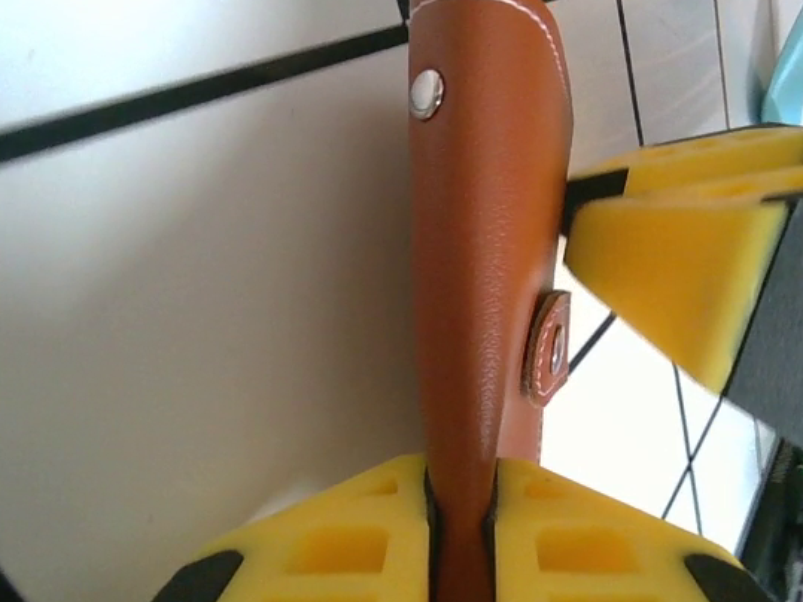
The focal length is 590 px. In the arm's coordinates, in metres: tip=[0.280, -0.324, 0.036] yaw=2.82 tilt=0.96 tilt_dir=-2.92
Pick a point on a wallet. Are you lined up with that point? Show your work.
Wallet: pixel (487, 195)
Where the gripper would land if it went straight down: (348, 451)
Gap right in the picture: about -0.012 m, after correcting for the viewing angle (in raw pixels, the point is right of the landing spot)
Gap up in the picture: about 0.045 m
Picture right, in the arm's axes = (cos(yaw), sin(yaw)) = (cos(2.82), sin(2.82)) = (-0.949, 0.316)
Picture up, in the arm's axes = (-sin(yaw), cos(yaw)) = (-0.316, -0.949)
Move = gap right * picture right + gap up * picture up = -0.012 * (-0.949, 0.316) + 0.045 * (-0.316, -0.949) = (-0.003, -0.046) m
Target = tip + move = (0.280, -0.324) + (-0.003, -0.046) = (0.277, -0.370) m
Length of the move = sqrt((-0.003)^2 + (-0.046)^2) = 0.046 m
Lined up (within 0.02 m)? 0.046 >= 0.02, so no
